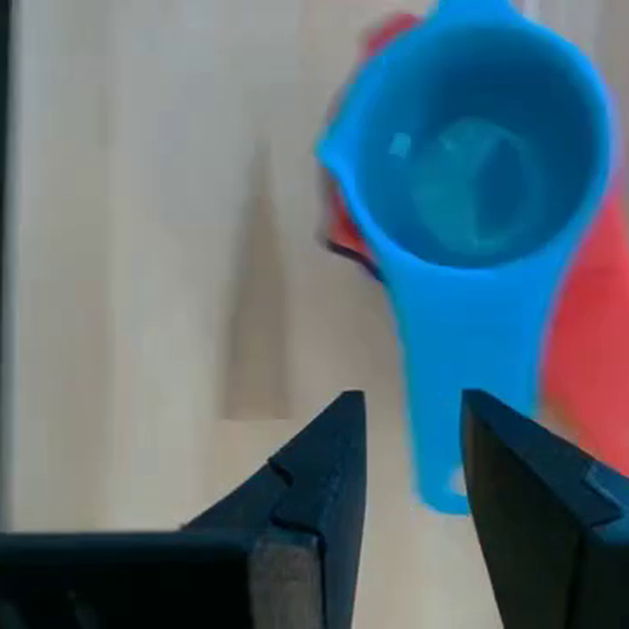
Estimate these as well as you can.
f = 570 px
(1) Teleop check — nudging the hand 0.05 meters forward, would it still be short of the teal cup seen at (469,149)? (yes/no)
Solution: yes
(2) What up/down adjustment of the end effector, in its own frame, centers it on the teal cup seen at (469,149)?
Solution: 4.3 centimeters up
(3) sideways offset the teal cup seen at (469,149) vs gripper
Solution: 2.2 centimeters right
